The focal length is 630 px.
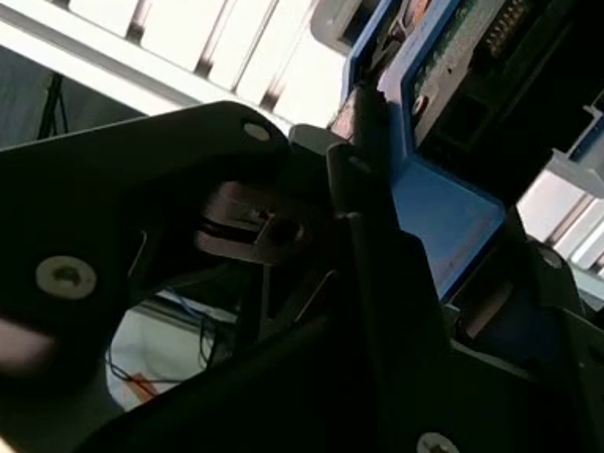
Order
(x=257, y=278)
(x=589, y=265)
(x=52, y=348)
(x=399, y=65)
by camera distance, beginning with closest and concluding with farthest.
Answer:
(x=52, y=348), (x=257, y=278), (x=399, y=65), (x=589, y=265)

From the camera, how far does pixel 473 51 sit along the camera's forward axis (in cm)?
11.5

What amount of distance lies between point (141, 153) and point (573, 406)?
0.07 m

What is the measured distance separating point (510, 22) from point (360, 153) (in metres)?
0.04

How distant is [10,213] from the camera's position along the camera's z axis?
77 mm

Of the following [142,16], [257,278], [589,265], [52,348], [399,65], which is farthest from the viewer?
[589,265]

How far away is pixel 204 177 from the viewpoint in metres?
0.10

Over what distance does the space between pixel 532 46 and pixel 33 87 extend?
1329mm

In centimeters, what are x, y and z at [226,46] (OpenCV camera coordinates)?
(-4.1, -9.8, 34.3)

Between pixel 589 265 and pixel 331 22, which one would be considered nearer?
pixel 331 22

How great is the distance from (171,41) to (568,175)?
0.784 ft

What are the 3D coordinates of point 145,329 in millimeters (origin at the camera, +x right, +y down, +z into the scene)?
(-335, 222, 1417)

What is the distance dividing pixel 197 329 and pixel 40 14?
108.7cm

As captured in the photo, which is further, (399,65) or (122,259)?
(399,65)

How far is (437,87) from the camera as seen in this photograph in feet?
0.43

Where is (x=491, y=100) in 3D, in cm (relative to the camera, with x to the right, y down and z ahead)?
(3.6, -2.4, 11.6)

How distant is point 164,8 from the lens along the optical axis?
336 mm

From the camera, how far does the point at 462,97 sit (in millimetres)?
117

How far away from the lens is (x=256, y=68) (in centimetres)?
34.8

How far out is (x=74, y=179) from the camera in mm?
86

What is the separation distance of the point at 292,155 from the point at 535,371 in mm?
56

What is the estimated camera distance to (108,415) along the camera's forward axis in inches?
2.83

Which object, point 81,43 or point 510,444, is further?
point 81,43
